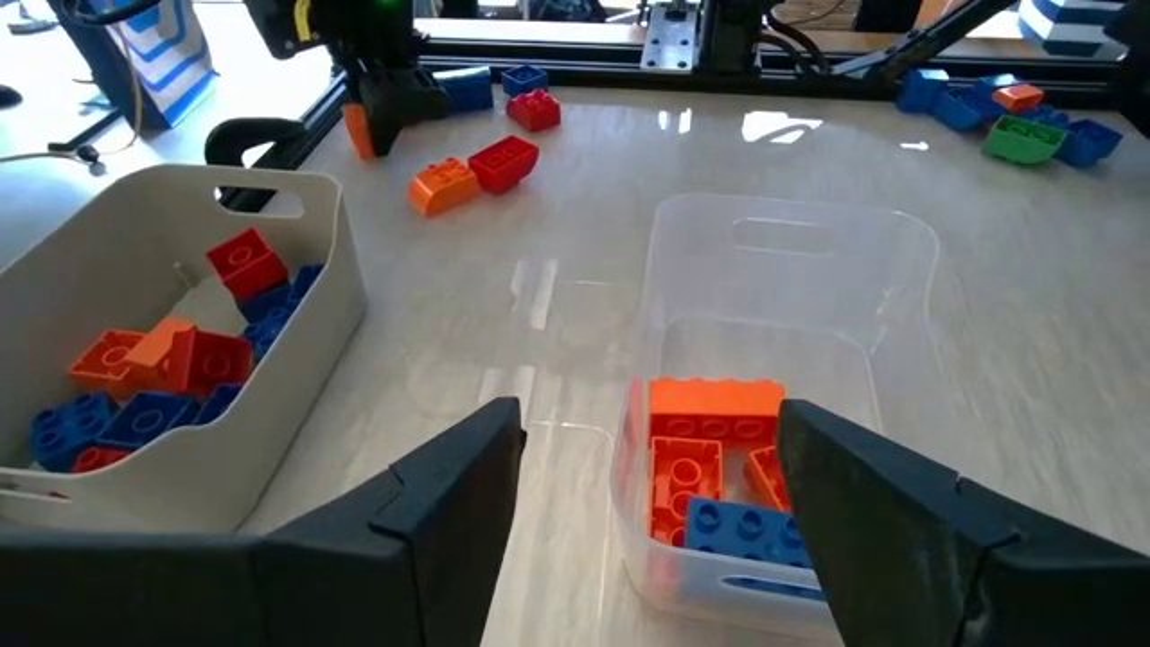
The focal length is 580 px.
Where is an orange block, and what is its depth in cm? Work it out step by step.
Location: (444, 186)
Endpoints: (410, 201), (472, 172)
Size in the image = sqrt((472 - 410)^2 + (201 - 172)^2) = 68 px
True size ≈ 5.2 cm
Distance = focal length * true size / size in the image = 580 * 5.2 / 68 = 44.4 cm
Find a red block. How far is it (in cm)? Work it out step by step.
Location: (245, 261)
Endpoints: (224, 280), (271, 250)
Size in the image = sqrt((271 - 224)^2 + (280 - 250)^2) = 56 px
True size ≈ 3.0 cm
Distance = focal length * true size / size in the image = 580 * 3.0 / 56 = 31.1 cm
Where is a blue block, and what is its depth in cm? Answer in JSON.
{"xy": [69, 425], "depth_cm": 28.4}
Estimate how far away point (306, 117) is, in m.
0.520
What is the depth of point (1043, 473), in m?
0.282
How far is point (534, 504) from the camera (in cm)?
27.9
